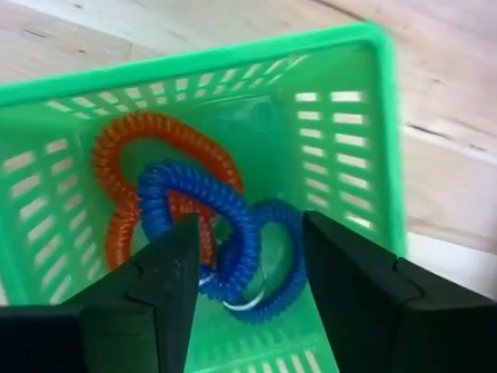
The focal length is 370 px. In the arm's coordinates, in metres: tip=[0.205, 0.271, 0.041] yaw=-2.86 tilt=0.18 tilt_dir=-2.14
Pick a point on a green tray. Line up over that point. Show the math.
Green tray: pixel (287, 95)
Where the gripper would land: (246, 206)
Offset right in the image ≈ 0.021 m
Offset up in the image ≈ 0.039 m
Image right, in the arm's axes = (cos(yaw), sin(yaw)) = (cos(-2.86), sin(-2.86)) = (-0.961, -0.278)
Image up, in the arm's axes = (-sin(yaw), cos(yaw)) = (0.278, -0.961)
Move = offset right × image right + offset up × image up = 0.021 × (-0.961, -0.278) + 0.039 × (0.278, -0.961) = (-0.009, -0.043) m
Goal = tip + move = (0.205, 0.271) + (-0.009, -0.043) = (0.196, 0.228) m
Distance to move = √((-0.009)² + (-0.043)²) = 0.044 m
Lined up before the move (within 0.02 m)? 0.044 ≥ 0.02, so no
